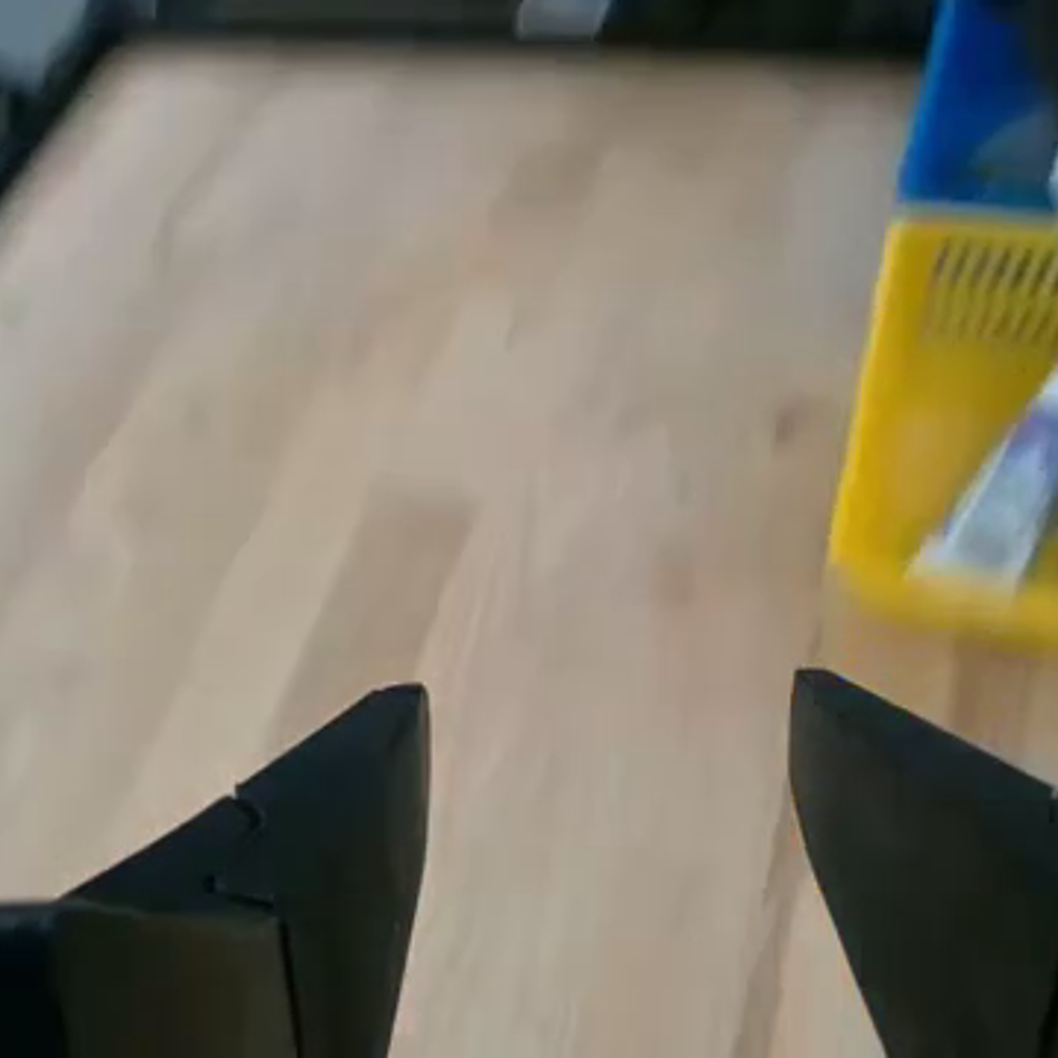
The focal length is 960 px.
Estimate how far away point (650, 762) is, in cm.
32.9
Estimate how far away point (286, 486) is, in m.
0.41
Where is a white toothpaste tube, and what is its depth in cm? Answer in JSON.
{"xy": [983, 548], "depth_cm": 32.8}
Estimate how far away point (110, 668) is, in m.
0.39
